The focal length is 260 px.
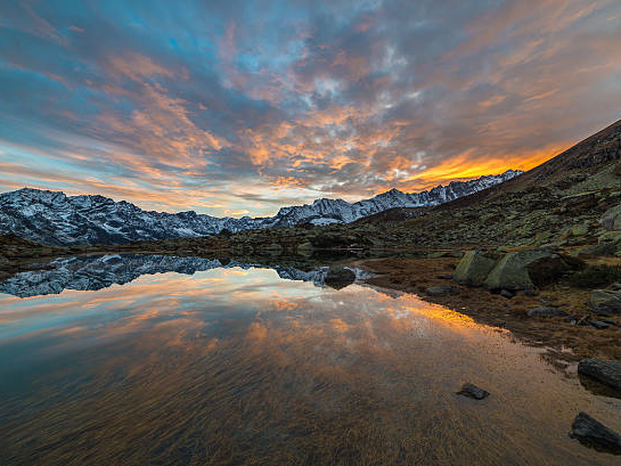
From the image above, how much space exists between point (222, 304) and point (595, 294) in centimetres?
2051

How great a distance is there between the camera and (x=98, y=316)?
1422 cm

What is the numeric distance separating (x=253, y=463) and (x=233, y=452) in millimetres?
503

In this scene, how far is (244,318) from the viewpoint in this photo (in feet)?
44.7

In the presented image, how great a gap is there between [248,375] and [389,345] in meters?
5.56

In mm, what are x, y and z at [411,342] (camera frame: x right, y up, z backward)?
(4143, -4541, -10546)

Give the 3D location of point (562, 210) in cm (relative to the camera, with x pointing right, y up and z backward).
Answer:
(6522, 564, -6729)

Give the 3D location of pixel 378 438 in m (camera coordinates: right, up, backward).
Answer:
(1.45, -4.41, -5.47)

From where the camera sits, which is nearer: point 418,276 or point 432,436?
point 432,436

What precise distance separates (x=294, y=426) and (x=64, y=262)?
6995 cm

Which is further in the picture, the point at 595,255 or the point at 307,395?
the point at 595,255

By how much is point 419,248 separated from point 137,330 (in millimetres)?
70987

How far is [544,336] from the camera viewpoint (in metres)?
10.7

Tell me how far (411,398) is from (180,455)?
222 inches

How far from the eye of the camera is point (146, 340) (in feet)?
35.1

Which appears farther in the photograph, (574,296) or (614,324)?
(574,296)

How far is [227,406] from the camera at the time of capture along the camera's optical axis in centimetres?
652

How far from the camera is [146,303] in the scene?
674 inches

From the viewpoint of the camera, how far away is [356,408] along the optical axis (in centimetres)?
649

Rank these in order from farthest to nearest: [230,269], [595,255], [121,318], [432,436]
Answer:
[230,269] → [595,255] → [121,318] → [432,436]

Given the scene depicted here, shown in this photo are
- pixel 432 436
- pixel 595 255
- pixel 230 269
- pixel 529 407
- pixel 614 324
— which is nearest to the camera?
pixel 432 436

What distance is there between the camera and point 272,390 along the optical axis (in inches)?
285

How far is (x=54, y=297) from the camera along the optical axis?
18968mm
